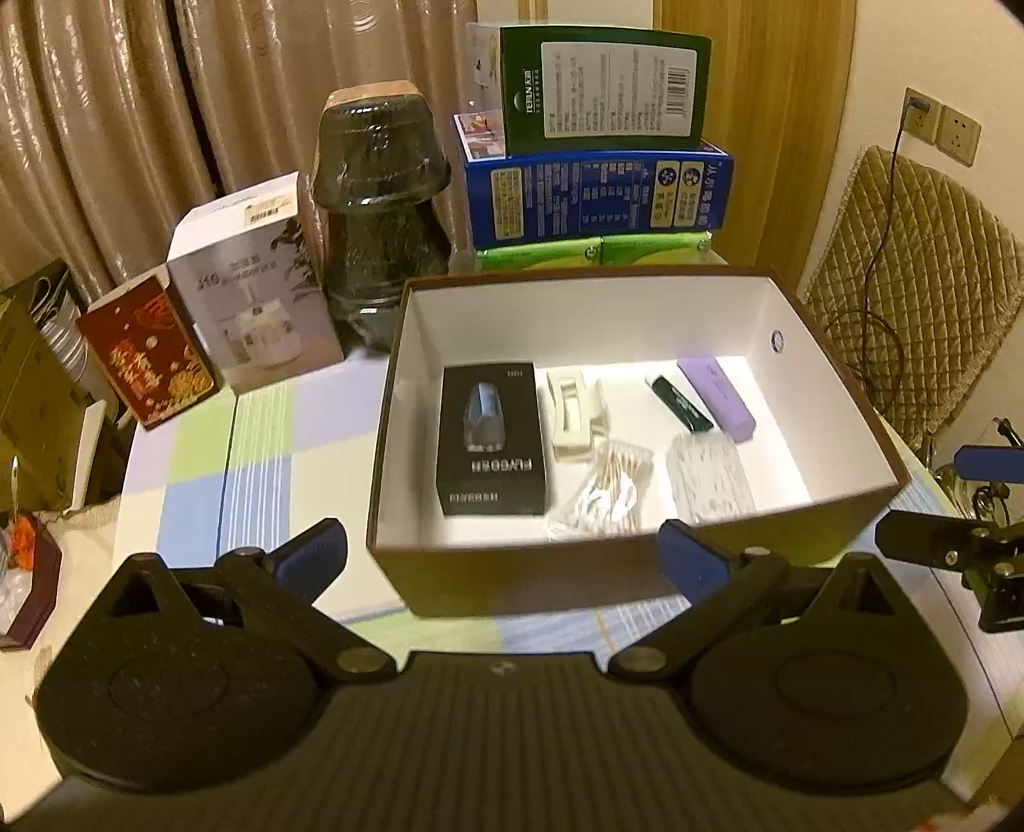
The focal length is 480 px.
Input: width of the black carton?
(a) 0.079 meters
(b) 0.324 meters
(c) 0.203 meters
(d) 0.127 meters
Output: a
Input: So how far is the black carton at pixel <488, 434> from the box at pixel <823, 466>?
(a) 0.721 meters
(b) 1.150 meters
(c) 0.283 meters
(d) 0.452 meters
Output: c
